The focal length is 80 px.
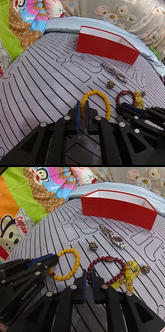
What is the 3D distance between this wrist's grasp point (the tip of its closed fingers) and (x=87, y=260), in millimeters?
26

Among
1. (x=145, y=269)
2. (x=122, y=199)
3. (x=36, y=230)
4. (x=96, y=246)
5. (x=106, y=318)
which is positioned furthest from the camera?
(x=122, y=199)

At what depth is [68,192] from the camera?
41.0 cm

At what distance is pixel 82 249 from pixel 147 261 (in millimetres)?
134

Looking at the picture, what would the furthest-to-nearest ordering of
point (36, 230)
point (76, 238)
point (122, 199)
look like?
point (122, 199), point (36, 230), point (76, 238)

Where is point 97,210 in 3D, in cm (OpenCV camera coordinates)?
(4.3, -11.6, 21.1)

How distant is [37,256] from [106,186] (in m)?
0.730

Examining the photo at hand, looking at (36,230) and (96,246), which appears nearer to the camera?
(96,246)

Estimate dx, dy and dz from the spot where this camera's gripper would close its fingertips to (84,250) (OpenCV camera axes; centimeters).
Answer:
(-0.9, -3.9, 2.9)

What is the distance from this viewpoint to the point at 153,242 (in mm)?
135

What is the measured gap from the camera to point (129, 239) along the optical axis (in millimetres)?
154

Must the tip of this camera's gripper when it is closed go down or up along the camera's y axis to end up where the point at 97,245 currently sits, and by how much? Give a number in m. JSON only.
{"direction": "up", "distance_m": 0.049}

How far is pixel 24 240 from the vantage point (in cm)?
22.6

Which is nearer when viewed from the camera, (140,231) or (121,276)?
(121,276)

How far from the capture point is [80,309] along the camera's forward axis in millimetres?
89

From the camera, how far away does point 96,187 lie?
1.640 feet

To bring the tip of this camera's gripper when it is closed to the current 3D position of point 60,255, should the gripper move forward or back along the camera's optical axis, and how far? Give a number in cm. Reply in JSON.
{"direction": "forward", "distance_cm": 3.0}

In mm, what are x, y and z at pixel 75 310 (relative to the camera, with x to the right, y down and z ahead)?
(-13, 88, 90)

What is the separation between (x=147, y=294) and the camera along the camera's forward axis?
0.079m

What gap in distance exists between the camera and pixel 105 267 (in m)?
0.128

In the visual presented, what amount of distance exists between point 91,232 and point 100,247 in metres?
0.051

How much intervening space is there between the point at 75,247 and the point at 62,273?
0.203 ft

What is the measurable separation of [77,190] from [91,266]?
55.0cm

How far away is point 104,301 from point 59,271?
98 mm

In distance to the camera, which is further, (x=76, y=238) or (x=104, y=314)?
(x=76, y=238)

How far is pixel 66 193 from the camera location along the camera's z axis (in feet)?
1.332

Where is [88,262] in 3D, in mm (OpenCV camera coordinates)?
(10, 24, 138)
